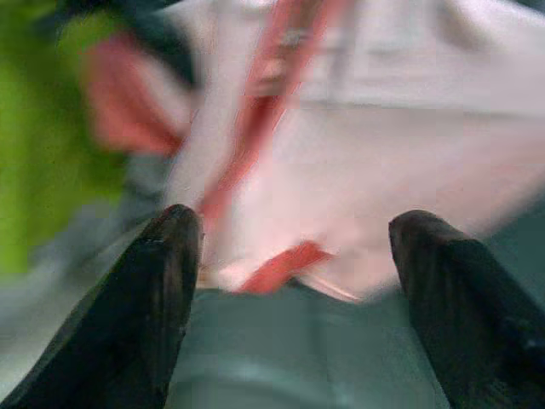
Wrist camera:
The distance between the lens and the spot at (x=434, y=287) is 7.5 cm.
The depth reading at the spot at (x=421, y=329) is 7.8 cm.
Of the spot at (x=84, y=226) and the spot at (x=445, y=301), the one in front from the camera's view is the spot at (x=445, y=301).
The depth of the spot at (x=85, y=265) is 89.0 cm.
